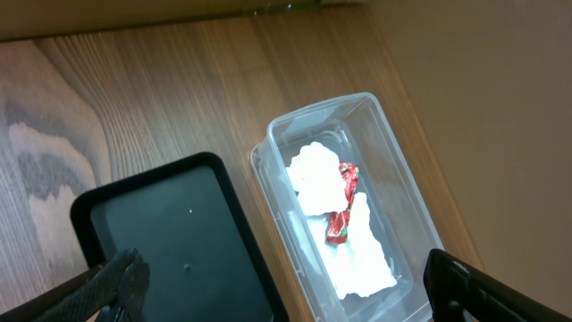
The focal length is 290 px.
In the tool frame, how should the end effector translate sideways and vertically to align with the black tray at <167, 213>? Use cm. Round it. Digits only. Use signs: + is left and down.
[16, 17]
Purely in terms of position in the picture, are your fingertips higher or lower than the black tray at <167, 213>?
lower
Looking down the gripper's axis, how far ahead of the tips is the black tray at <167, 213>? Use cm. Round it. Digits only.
25
